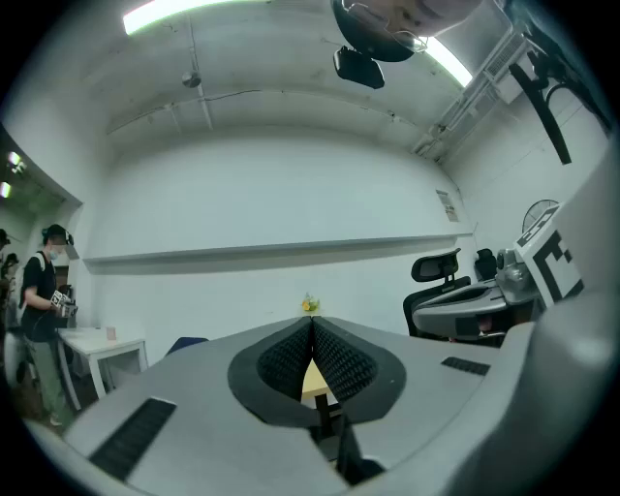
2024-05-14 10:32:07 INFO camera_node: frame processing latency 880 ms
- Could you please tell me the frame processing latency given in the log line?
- The frame processing latency is 880 ms.
- camera-to-point at (384, 263) minus camera-to-flowers at (311, 304)? (in cm) A rough figure will do. Don't use digits.
- Forty-three centimetres.
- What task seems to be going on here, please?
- Possibly reaching toward the small yellow flowers
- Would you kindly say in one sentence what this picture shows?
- It shows a fisheye view from a grey gripper in a white room, with people standing to the left and an office chair to the right.
- From this vantage point, how far off is the point at (354, 249)? (in cm) A rough figure will do. Don't use digits.
- One hundred fifty-nine centimetres.
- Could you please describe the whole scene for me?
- This is a wide fisheye view of a plain white room with bright ceiling lights, seen over a grey gripper with dark textured fingers. People in dark caps stand on the left near a small white table, while an office chair and some equipment are on the right. Something small and yellow, like flowers, shows just beyond the tips of the gripper.
- Is the separation between the point at (246, 177) and the camera under 340 centimetres?
- Yes.
